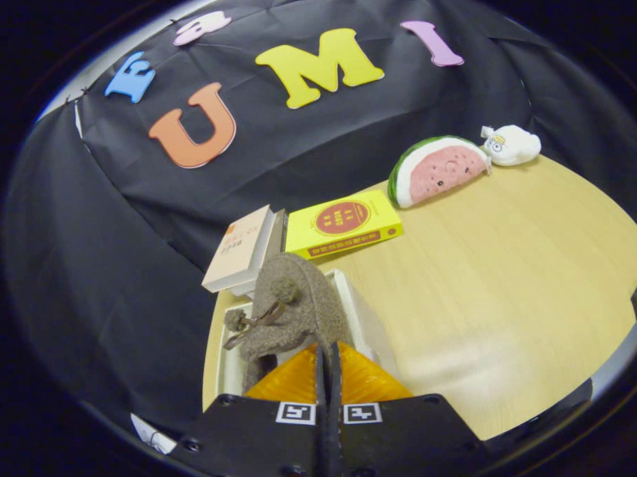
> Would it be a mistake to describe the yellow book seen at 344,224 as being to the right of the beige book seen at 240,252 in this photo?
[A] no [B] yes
A
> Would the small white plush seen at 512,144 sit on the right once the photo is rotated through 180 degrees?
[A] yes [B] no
B
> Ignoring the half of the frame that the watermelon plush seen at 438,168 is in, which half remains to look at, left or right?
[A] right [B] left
B
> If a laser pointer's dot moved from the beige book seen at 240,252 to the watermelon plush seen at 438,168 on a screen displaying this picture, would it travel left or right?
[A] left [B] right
B
